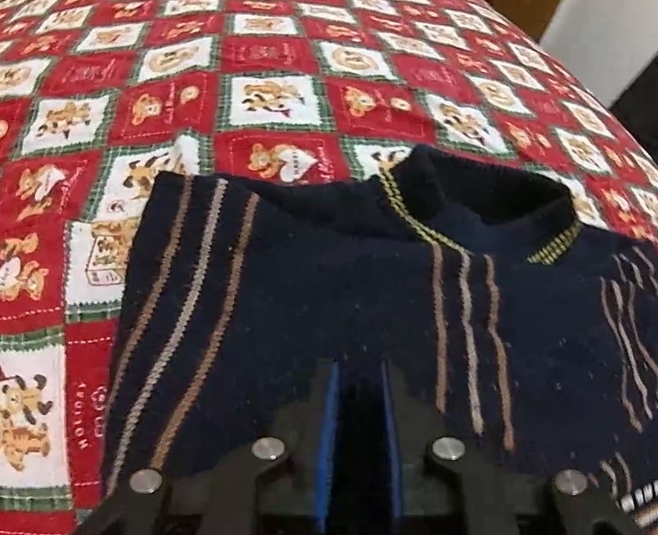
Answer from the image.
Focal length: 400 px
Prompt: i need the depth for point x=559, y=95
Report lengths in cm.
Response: That's 51.3 centimetres.

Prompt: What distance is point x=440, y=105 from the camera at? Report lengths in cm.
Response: Point x=440, y=105 sits about 36.9 centimetres away.

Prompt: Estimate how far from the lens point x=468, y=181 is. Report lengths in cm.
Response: About 26.1 centimetres.

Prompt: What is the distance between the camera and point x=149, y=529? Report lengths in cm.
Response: Around 5.4 centimetres.

